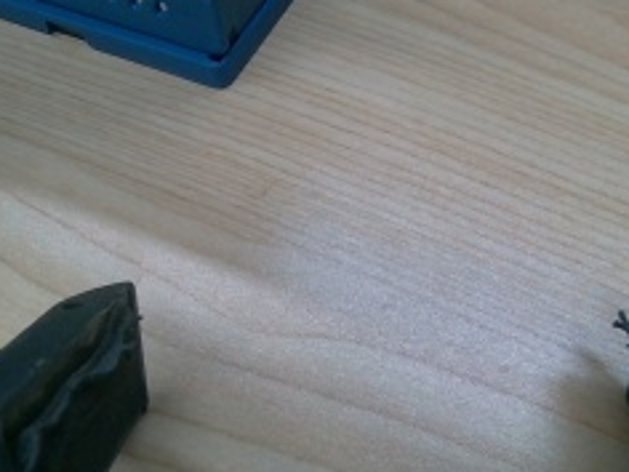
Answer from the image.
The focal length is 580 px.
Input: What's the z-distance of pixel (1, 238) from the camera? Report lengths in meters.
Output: ~0.119 meters
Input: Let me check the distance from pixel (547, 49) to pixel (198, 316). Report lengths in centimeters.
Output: ~10.5 centimeters
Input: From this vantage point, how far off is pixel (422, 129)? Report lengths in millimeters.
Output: ~130 millimeters
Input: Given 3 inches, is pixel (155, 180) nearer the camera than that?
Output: no
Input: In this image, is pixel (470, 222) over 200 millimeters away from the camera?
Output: no
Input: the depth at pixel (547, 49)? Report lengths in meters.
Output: ~0.143 meters
